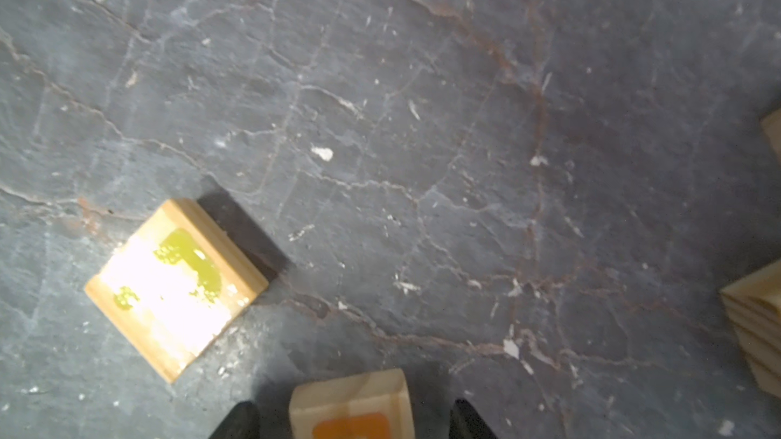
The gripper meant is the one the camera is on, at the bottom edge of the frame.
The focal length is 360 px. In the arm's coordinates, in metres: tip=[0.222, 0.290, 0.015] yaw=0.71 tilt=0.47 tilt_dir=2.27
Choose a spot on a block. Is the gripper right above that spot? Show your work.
Block: at (178, 283)
Going straight down, the gripper lands at: (356, 430)
Offset right in the image ≈ -0.043 m
Offset up in the image ≈ 0.038 m
Image right, in the arm's axes = (cos(yaw), sin(yaw)) = (cos(0.71), sin(0.71)) = (0.758, 0.652)
Image up, in the arm's axes = (-sin(yaw), cos(yaw)) = (-0.652, 0.758)
Move = offset right · image right + offset up · image up = -0.043 · (0.758, 0.652) + 0.038 · (-0.652, 0.758) = (-0.057, 0.001) m
Target = tip + move = (0.222, 0.290) + (-0.057, 0.001) = (0.165, 0.291) m
Length of the move = √((-0.057)² + 0.001²) = 0.057 m
Lined up (within 0.02 m)? 0.057 ≥ 0.02, so no
